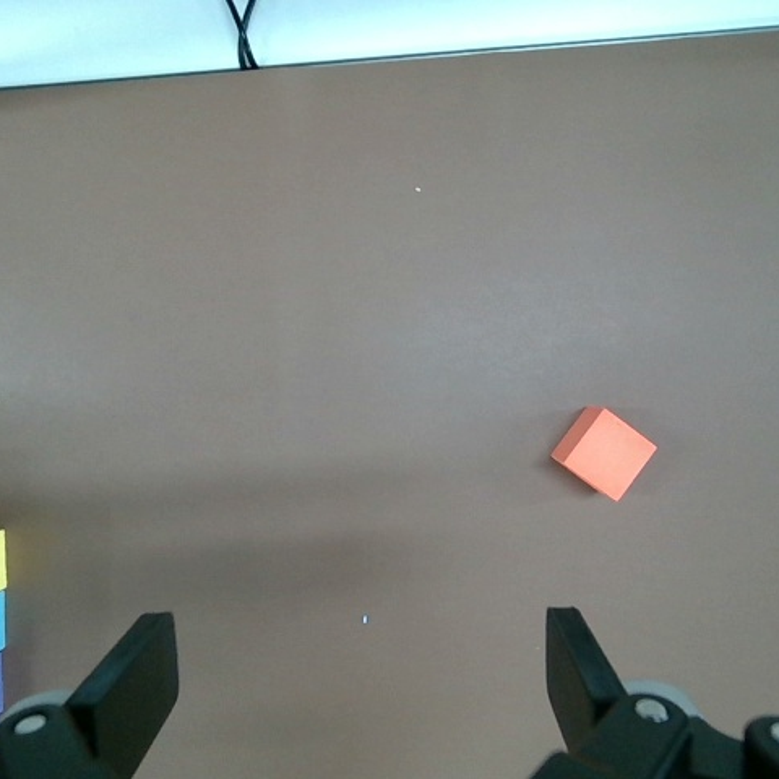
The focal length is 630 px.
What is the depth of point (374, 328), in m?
0.624
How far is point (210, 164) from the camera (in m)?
0.630
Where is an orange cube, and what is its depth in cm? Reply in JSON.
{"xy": [602, 453], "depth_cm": 55.5}
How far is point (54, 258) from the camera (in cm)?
63.6
